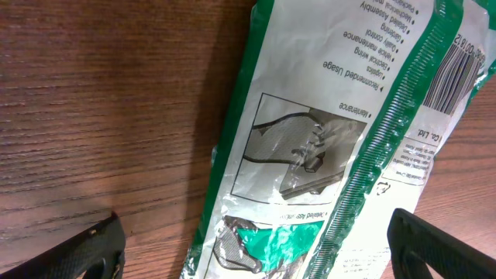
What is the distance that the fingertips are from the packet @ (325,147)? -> about 1.7 in
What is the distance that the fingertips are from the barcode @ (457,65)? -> about 4.6 in
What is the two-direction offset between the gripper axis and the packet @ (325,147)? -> right: 1.2 in and up: 1.0 in
